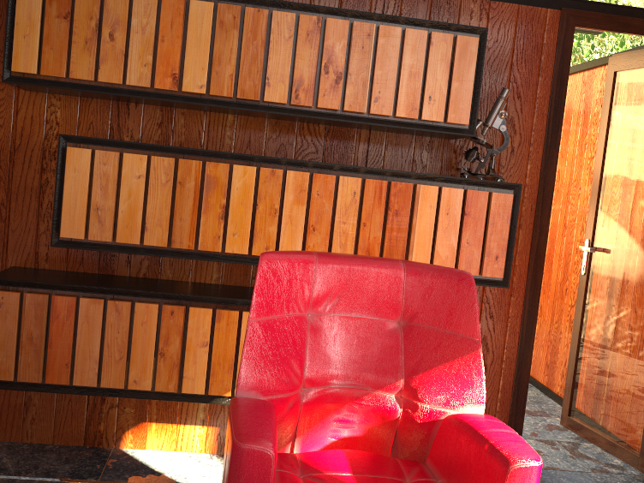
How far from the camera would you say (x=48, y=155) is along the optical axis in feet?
9.44

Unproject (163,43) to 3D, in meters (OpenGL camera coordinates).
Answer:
(-0.54, 0.67, -2.58)

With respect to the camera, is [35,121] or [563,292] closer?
[35,121]

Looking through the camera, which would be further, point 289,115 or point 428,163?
point 428,163

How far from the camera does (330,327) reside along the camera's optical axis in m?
1.98

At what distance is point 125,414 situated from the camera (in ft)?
9.87

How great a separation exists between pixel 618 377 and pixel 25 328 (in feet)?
8.63

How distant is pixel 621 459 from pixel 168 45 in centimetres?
270

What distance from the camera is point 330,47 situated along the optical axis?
2644 millimetres

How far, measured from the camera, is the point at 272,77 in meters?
2.63

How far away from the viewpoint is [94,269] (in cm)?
294

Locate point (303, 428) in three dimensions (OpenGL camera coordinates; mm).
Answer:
(-47, -479, -1949)

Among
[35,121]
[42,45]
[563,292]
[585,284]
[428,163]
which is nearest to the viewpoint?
[42,45]

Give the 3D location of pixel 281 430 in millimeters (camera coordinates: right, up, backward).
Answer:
(-101, -469, -1889)

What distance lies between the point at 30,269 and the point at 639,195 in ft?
8.82

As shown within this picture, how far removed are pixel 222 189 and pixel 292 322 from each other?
0.89 meters

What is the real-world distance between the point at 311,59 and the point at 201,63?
0.38 metres

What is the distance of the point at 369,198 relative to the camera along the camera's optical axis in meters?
2.71

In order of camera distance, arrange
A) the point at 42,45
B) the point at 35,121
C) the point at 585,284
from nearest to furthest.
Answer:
the point at 42,45
the point at 35,121
the point at 585,284

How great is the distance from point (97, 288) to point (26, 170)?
0.59 m

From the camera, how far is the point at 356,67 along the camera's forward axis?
2.66 meters

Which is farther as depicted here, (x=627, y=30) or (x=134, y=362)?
(x=627, y=30)

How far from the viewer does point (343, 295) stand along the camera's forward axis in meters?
1.98
